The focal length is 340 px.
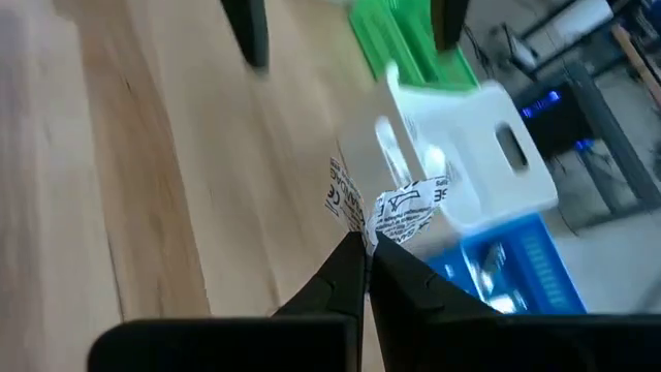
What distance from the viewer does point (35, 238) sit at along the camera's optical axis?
16.1 cm

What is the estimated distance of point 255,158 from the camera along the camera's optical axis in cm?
24.9

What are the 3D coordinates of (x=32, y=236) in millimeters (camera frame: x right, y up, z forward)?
(-148, -24, 160)

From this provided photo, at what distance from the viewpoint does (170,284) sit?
0.608 ft

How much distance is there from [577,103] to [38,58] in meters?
2.781

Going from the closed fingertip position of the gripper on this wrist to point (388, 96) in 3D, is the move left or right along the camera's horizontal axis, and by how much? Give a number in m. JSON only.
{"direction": "right", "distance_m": 0.026}

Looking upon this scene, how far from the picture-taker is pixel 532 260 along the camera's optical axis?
346mm

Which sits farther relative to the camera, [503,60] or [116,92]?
[503,60]

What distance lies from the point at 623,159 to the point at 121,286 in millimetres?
2730

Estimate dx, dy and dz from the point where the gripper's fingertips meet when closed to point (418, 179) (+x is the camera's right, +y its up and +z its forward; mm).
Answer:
(44, 23, 117)

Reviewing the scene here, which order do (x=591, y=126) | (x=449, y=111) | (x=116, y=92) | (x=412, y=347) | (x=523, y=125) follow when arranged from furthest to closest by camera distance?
(x=591, y=126) → (x=449, y=111) → (x=523, y=125) → (x=116, y=92) → (x=412, y=347)

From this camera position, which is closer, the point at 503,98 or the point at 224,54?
the point at 224,54

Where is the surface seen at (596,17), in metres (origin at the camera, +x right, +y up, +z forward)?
(2.209, 1.442, 2.827)

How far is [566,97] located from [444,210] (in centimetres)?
265.6

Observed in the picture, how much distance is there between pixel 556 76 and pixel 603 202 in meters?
1.016

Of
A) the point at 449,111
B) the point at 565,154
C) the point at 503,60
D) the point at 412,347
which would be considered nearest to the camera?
the point at 412,347

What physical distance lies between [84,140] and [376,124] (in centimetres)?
18.8

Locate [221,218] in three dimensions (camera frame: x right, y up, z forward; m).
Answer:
(-0.075, -0.021, 0.217)

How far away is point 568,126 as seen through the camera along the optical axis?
229.5 centimetres

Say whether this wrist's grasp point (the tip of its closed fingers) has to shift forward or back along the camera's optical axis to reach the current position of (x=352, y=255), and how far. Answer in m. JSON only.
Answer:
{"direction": "back", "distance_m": 0.024}

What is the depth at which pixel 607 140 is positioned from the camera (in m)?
2.143

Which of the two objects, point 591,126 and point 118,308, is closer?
point 118,308

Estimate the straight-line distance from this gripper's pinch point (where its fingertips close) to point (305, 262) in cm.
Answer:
13.8

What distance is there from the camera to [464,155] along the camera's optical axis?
15.72 inches

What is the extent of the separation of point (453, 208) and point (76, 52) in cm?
34.0

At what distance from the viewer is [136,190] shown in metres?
0.194

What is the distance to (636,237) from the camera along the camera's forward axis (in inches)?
122.89
